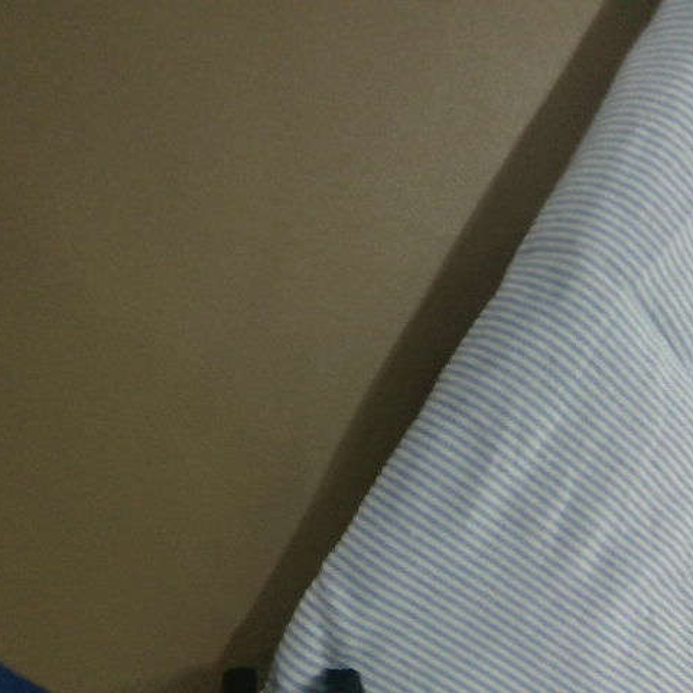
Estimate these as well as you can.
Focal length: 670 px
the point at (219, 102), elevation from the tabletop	0.0 cm.
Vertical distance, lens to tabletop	14.2 cm.
